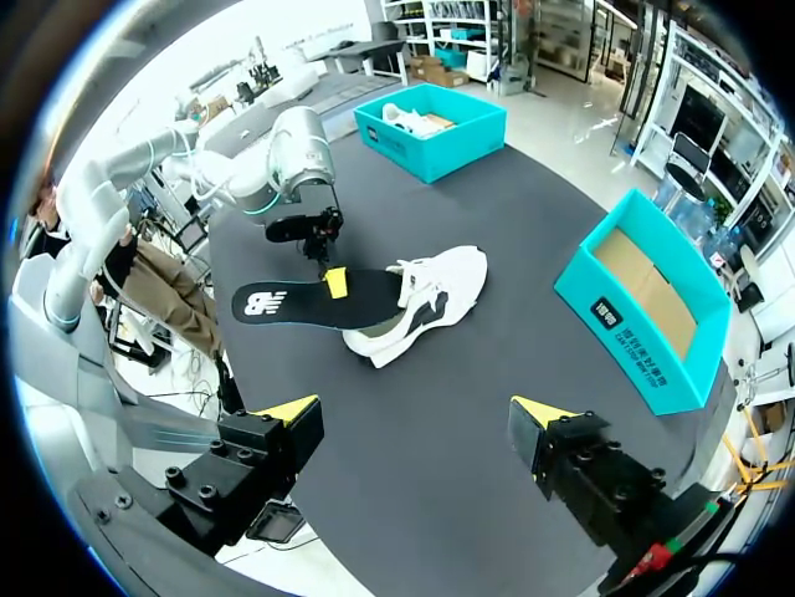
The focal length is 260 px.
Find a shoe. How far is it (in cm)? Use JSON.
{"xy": [442, 285], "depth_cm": 42.0}
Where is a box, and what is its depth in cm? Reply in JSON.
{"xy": [476, 136], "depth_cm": 57.1}
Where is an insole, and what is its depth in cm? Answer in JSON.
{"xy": [261, 304], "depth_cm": 30.4}
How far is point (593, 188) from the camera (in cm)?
156.2
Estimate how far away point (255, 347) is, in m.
0.500
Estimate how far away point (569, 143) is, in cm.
182.2
